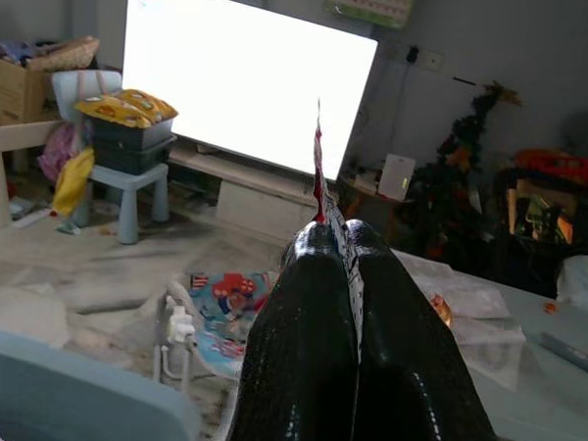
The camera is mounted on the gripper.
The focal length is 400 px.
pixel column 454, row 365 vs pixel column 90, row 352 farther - Pixel column 90, row 352.
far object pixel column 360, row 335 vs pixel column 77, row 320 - Pixel column 77, row 320.
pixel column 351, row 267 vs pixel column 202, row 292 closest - Pixel column 351, row 267.
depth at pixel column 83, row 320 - 49.3 inches.
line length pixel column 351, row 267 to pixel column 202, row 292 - 47.5 inches.
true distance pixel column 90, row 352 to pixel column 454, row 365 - 51.2 inches.
